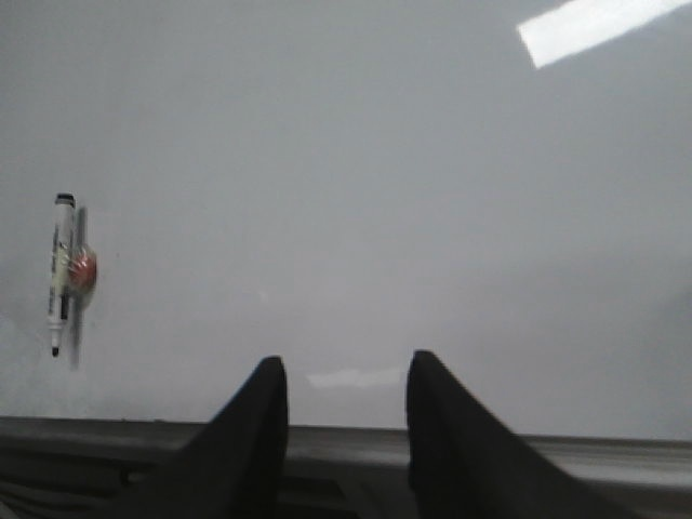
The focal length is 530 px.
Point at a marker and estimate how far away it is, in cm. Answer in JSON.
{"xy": [61, 271], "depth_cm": 44.1}
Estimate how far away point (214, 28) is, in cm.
39.4
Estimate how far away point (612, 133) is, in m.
0.24
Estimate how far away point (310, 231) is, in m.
0.33
